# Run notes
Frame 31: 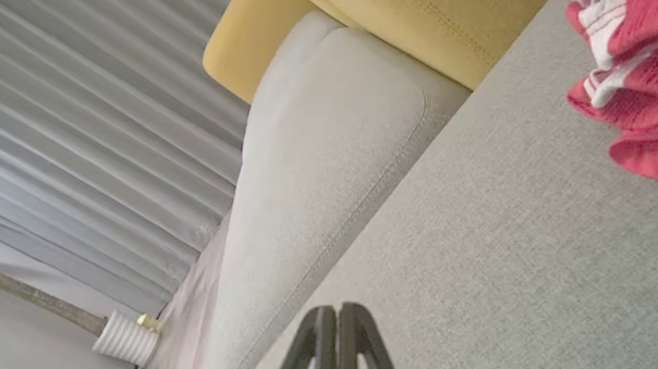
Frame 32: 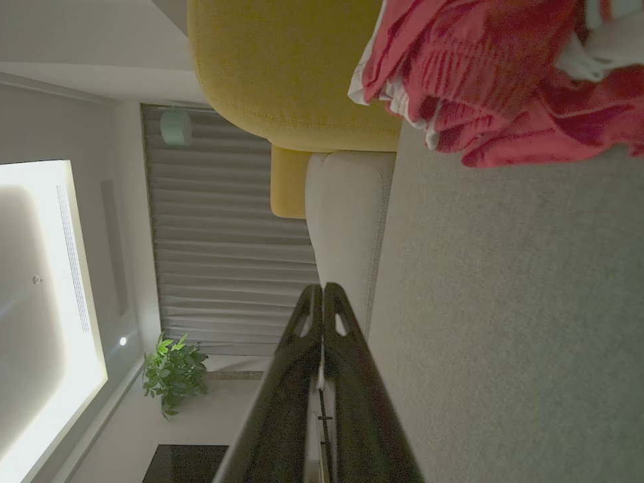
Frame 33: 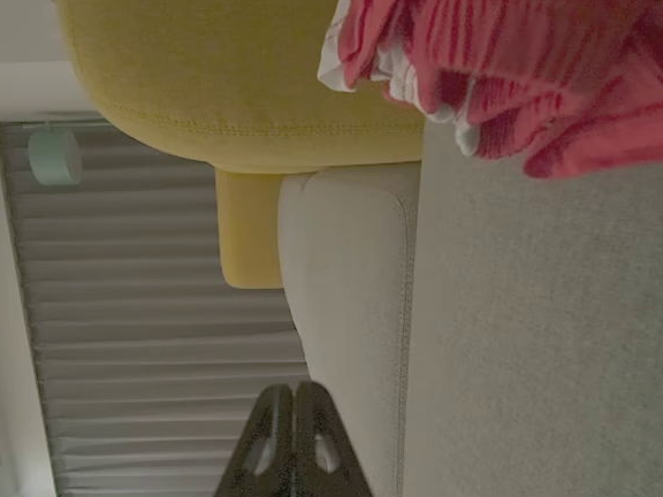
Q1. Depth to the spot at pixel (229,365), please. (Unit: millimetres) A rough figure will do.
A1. Depth: 4034 mm.

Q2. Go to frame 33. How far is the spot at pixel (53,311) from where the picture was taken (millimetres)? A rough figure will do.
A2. 3849 mm.

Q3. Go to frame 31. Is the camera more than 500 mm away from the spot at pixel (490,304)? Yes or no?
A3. no

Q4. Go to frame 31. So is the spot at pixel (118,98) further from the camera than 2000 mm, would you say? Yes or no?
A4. yes

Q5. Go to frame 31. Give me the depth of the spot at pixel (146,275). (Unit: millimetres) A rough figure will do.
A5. 4306 mm from the camera.

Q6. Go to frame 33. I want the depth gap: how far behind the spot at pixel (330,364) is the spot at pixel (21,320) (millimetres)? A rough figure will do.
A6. Roughly 2854 mm farther from the camera.

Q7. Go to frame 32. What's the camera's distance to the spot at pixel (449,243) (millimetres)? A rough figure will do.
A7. 241 mm or so.

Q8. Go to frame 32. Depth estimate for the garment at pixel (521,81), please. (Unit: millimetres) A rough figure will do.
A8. Approximately 113 mm.

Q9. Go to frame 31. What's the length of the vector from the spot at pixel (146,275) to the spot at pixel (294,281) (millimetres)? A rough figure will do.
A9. Best guess: 3946 mm.

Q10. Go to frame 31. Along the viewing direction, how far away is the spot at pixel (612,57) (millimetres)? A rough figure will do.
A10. Approximately 198 mm.

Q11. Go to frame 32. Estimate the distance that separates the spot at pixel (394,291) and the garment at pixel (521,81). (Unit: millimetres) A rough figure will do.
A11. About 262 mm.

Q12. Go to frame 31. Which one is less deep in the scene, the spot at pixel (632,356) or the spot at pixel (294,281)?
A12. Closer: the spot at pixel (632,356)

